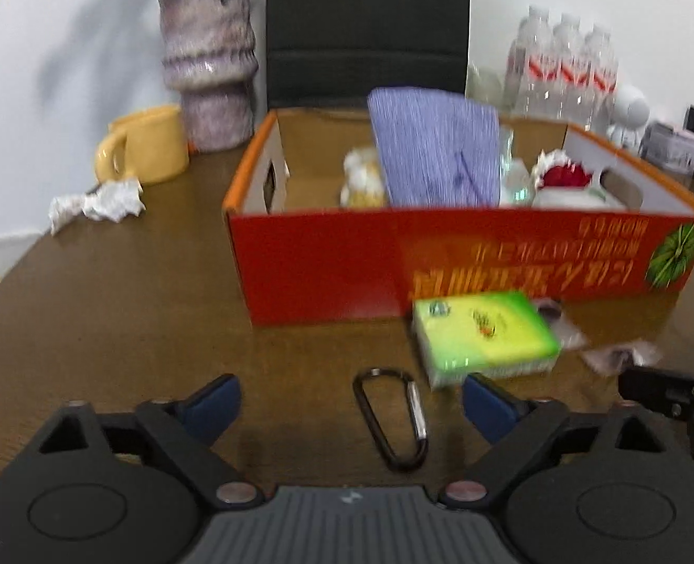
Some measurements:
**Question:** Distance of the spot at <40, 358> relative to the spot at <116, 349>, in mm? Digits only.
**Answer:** 62

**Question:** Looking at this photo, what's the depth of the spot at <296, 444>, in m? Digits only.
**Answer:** 0.157

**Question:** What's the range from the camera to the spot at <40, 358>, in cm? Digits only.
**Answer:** 19.1

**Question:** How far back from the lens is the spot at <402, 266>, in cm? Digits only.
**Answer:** 19.3

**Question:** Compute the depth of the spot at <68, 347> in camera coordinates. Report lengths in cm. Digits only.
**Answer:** 20.0

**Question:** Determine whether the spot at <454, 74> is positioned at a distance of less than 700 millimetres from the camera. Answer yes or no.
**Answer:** yes

